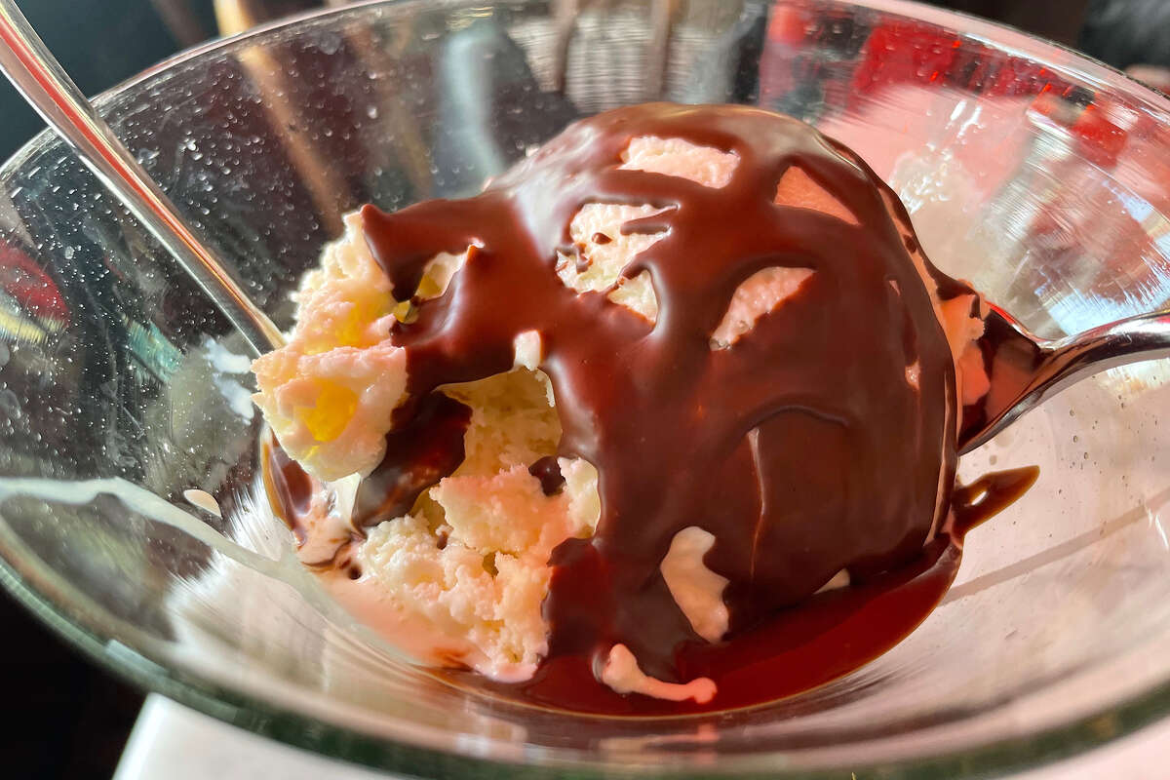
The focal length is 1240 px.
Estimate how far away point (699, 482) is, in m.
0.122
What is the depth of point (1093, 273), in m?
0.158
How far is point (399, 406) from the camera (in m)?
0.129
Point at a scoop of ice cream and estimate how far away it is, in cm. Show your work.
Pixel: (636, 381)
Opposite edges: (291, 451), (981, 323)
Size in pixels = √((981 − 291)² + (451 − 323)²) = 702 px
Actual size ≈ 7.2 cm
Distance from the camera = focal length × actual size / size in pixels = 1240 × 7.2 / 702 = 12.7 cm
